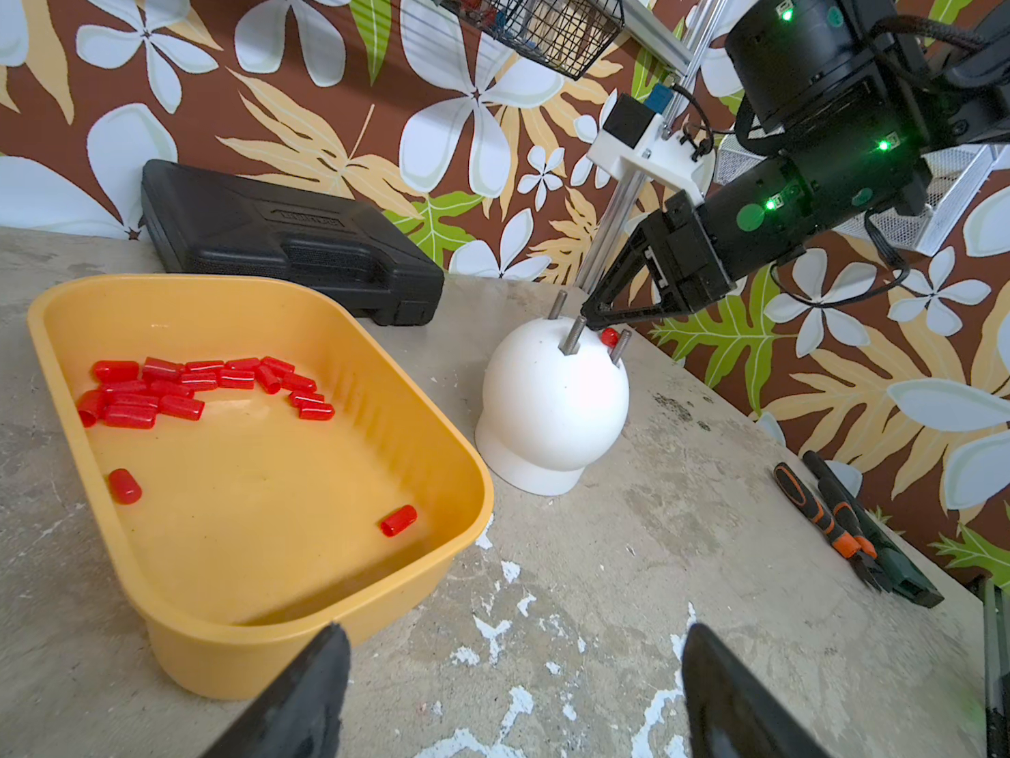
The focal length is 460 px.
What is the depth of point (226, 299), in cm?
31.3
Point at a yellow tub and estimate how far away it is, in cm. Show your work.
Pixel: (250, 550)
Endpoints: (96, 519), (402, 371)
Size in the image = sqrt((402 - 96)**2 + (519 - 371)**2) = 340 px
Actual size ~ 16.7 cm
Distance from the camera = focal length * actual size / size in the image = 460 * 16.7 / 340 = 22.6 cm
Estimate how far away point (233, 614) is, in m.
0.21
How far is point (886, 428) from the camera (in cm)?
63.9
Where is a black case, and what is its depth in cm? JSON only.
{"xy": [227, 223], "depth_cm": 37.6}
